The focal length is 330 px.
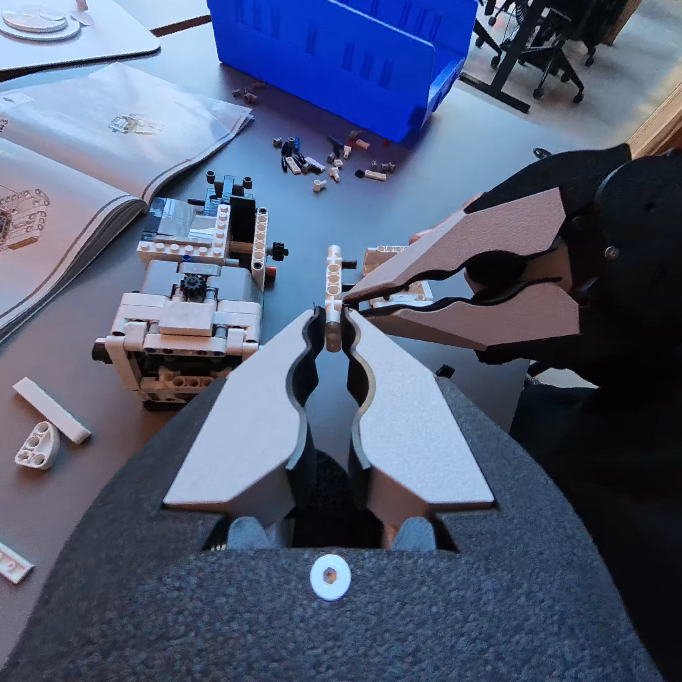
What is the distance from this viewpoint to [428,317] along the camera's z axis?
0.479 feet

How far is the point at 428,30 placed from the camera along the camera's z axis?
477 millimetres

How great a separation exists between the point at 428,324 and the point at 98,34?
1.839 feet

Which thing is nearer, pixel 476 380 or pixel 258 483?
pixel 258 483

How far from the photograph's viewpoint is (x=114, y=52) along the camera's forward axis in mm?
396

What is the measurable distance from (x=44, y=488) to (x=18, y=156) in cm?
25.8

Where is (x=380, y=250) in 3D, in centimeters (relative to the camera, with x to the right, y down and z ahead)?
(3.4, -7.7, 28.6)

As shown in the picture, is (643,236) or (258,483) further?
(643,236)

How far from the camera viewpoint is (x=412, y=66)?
1.148 feet

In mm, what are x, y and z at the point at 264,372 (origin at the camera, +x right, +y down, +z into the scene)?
(-23, 10, 98)

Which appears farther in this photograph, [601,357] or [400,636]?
[601,357]

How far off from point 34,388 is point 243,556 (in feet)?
0.711

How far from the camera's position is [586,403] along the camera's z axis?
278 mm

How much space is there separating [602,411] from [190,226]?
0.331m

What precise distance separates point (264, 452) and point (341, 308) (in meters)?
0.083

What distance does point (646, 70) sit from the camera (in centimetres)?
350.5

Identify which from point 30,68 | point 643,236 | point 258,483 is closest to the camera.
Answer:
point 258,483

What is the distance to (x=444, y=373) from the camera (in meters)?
0.258

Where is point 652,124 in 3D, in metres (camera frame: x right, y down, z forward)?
(0.584, -0.406, 0.639)

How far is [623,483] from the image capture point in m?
0.212

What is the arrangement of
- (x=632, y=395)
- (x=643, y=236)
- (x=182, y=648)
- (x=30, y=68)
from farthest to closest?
(x=30, y=68)
(x=632, y=395)
(x=643, y=236)
(x=182, y=648)

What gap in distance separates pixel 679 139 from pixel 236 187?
0.733 metres

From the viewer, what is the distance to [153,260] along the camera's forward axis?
0.184 m
